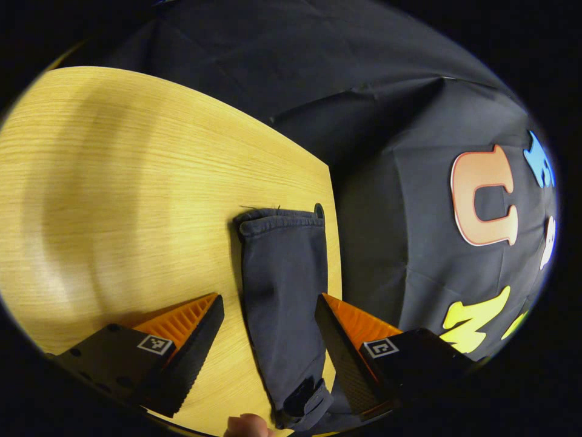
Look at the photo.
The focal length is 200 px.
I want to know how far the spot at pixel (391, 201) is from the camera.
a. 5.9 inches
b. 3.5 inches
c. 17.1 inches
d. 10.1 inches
c
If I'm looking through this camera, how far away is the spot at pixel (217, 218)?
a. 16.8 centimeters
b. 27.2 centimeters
a
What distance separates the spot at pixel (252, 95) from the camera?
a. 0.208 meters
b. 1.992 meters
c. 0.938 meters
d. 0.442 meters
d
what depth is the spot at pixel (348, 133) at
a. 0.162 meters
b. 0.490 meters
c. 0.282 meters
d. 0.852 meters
b
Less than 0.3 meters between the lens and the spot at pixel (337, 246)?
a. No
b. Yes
a
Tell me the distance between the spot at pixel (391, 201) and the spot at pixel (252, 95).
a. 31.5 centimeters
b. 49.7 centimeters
b
